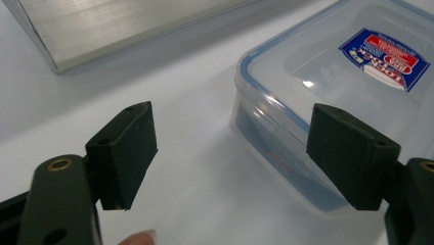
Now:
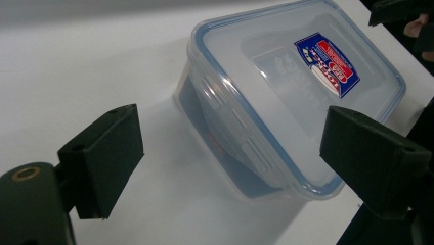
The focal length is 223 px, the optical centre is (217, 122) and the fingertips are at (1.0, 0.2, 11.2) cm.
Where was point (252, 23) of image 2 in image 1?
[291, 41]
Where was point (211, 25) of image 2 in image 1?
[253, 54]
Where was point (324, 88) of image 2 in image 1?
[384, 85]
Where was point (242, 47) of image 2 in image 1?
[284, 67]
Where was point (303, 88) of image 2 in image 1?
[358, 91]
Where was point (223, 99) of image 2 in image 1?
[277, 121]
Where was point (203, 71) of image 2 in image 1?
[254, 100]
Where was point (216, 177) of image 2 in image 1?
[285, 194]
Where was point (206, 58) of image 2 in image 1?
[253, 87]
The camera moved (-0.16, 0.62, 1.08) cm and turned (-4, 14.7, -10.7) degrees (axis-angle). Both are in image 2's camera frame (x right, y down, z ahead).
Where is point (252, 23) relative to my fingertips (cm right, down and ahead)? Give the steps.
Match in image 1: (291, 41)
Lens distortion: small
Corrected for the turn = (291, 41) rotated by (4, -14.7, 10.7) degrees = (247, 38)
Parallax in y = 38 − 23 = 15 px
Pixels from centre = 38 − 122 = -84 px
Depth = (focal length × move down − pixels from centre × move ahead) / parallax = (223 × 0.62 − (-84) × 1.08) / 15 = (138.26 − (-90.72)) / 15 = 228.98 / 15 = 15.3 cm
Right of the camera = (x − centre x) × depth / focal length = (252 − 217) × 15.3 / 223 = 2.4 cm
Down from the camera = (y − centre y) × depth / focal length = (23 − 122) × 15.3 / 223 = -6.8 cm
Offset = (right, down, depth) − fingertips = (2.4, -6.8, 15.3) − (1.0, 0.2, 11.2) = (1.4, -7.0, 4.1) cm
If I closed now, would that point be between the fingertips? no
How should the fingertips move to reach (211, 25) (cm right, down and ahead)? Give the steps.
Match in image 1: (253, 54)
Lens distortion: small, but there's too little parallax to triangulate reliably
Estimated depth ≈ 13.5 cm
Right of the camera = (x − centre x) × depth / focal length = (211 − 217) × 13.5 / 223 = -0.4 cm
Down from the camera = (y − centre y) × depth / focal length = (25 − 122) × 13.5 / 223 = -5.9 cm
Offset = (right, down, depth) − fingertips = (-0.4, -5.9, 13.5) − (1.0, 0.2, 11.2) = (-1.4, -6.1, 2.3) cm
If I closed now, would that point be between the fingertips? no
